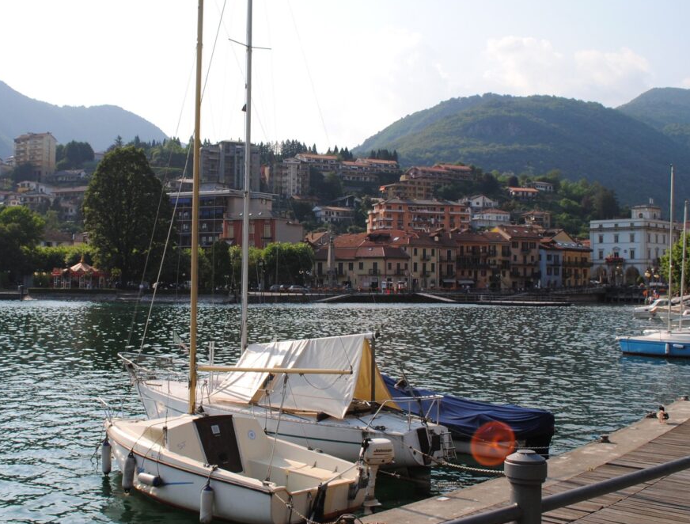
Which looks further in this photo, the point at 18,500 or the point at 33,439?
the point at 33,439

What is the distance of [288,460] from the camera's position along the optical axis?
1587 centimetres

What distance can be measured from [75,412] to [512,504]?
82.9ft

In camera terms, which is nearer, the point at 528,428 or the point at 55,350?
the point at 528,428

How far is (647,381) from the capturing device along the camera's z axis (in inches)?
1445

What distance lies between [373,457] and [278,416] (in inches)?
139

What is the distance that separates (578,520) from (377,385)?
30.1ft

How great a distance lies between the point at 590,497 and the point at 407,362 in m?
37.8

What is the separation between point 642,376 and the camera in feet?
127

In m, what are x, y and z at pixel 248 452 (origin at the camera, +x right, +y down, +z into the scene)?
(-1.92, 3.76, 15.84)

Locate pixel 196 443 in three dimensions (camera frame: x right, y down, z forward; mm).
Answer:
(-2907, 3551, 15615)

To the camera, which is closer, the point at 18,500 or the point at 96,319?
the point at 18,500

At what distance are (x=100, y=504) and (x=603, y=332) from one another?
187 feet

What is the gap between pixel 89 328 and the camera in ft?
198

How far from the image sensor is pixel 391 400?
63.6 ft

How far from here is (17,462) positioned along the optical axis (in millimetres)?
19797

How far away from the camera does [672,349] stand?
46693mm

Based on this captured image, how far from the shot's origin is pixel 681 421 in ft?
66.2

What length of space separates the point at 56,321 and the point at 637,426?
184ft

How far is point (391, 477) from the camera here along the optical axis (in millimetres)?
18640

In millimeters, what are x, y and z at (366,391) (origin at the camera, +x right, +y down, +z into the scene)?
(526, 3173, 19691)

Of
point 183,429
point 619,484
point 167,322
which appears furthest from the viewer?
point 167,322

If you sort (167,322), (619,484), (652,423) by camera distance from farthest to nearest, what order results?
(167,322) > (652,423) > (619,484)
